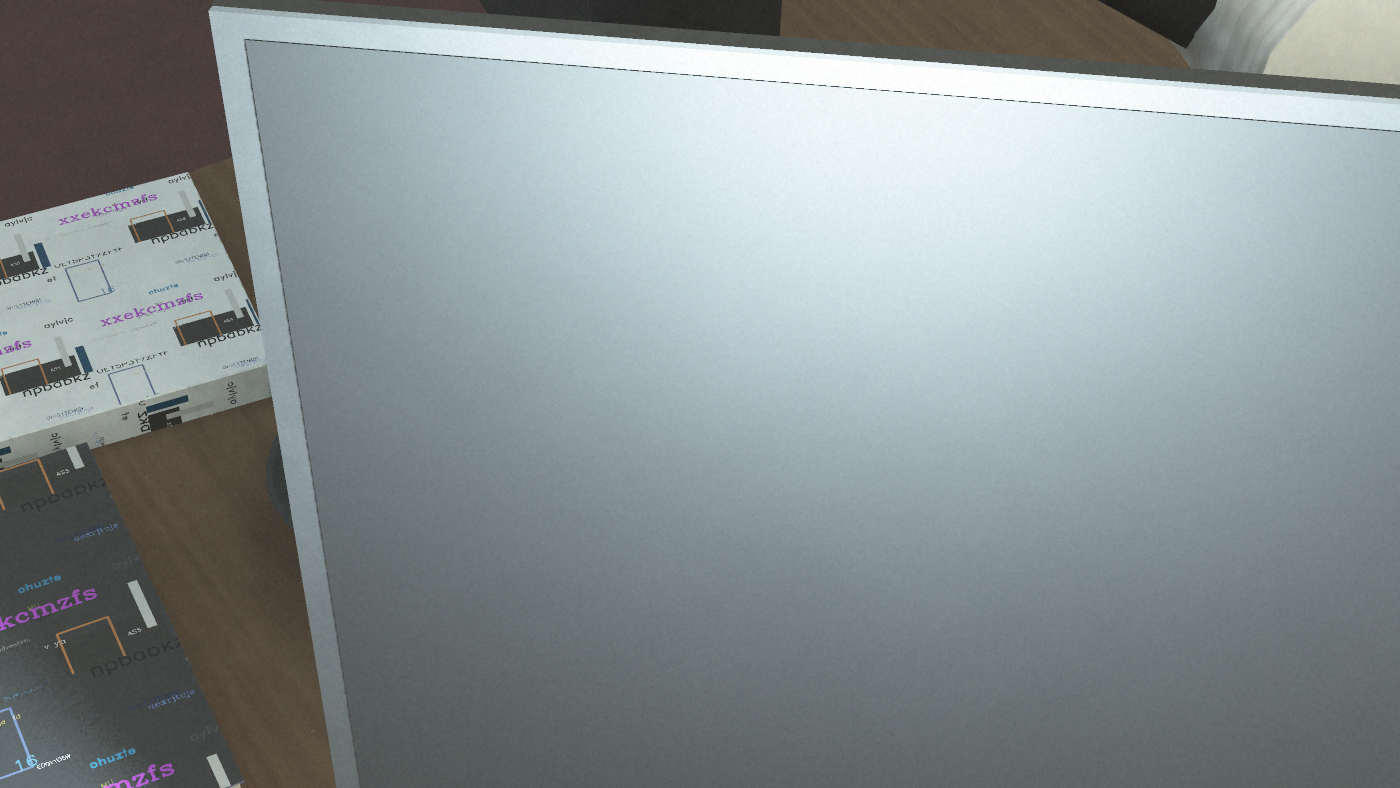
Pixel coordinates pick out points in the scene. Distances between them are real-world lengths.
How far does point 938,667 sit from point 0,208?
1714 mm

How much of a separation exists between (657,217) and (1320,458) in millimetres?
196

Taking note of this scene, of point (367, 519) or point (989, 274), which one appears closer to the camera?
point (989, 274)

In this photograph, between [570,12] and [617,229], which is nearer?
[617,229]

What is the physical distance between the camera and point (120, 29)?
2.570 metres

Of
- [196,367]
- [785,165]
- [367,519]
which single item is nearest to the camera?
[785,165]

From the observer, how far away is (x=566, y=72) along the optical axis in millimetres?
691

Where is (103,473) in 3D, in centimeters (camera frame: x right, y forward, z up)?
(-28.3, 126.7, -3.8)

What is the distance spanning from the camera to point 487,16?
2.265ft

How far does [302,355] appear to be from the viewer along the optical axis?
775mm

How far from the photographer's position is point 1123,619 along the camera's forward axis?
31.43 inches

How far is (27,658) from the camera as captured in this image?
3.739ft

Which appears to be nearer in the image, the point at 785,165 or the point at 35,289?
the point at 785,165

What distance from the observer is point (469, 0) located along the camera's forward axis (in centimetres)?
259.9

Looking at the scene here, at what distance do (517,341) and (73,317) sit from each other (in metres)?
0.614

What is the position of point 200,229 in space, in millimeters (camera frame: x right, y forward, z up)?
(-255, 1365, 84)

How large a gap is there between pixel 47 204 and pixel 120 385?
114.9cm

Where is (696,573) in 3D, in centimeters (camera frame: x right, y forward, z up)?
(-0.1, 81.3, -5.5)

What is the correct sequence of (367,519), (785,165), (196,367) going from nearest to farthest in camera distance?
(785,165)
(367,519)
(196,367)

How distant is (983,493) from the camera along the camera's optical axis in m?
0.771

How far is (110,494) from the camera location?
1.211 metres

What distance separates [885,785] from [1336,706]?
0.148 meters

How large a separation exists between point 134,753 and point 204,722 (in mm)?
31
